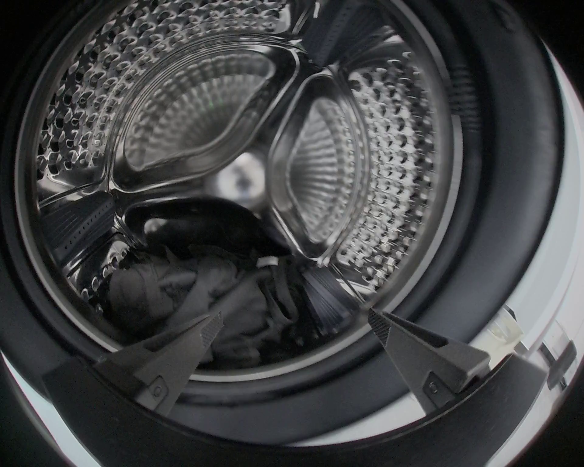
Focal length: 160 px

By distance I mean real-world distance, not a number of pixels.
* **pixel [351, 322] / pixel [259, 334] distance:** 108 mm
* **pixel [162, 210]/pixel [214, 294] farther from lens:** pixel [162, 210]
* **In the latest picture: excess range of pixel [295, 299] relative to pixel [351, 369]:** 94 mm
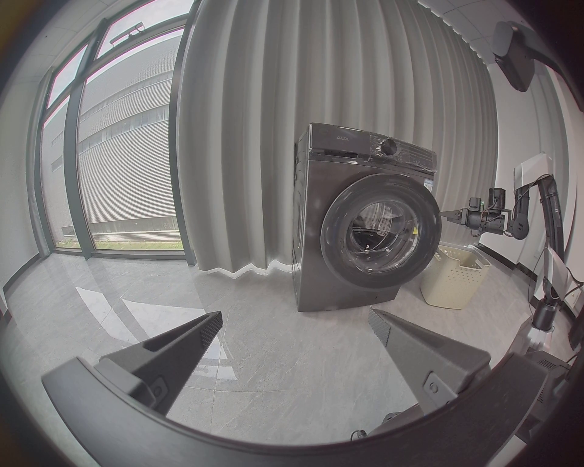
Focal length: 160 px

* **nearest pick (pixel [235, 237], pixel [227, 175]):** pixel [227, 175]
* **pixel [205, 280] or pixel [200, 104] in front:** pixel [200, 104]
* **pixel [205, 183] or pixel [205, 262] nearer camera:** pixel [205, 183]
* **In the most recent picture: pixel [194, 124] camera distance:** 680 mm
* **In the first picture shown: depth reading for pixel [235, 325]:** 159 mm
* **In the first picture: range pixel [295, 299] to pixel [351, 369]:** 113 mm
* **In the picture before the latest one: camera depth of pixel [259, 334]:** 169 mm
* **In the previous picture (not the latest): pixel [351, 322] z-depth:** 151 mm
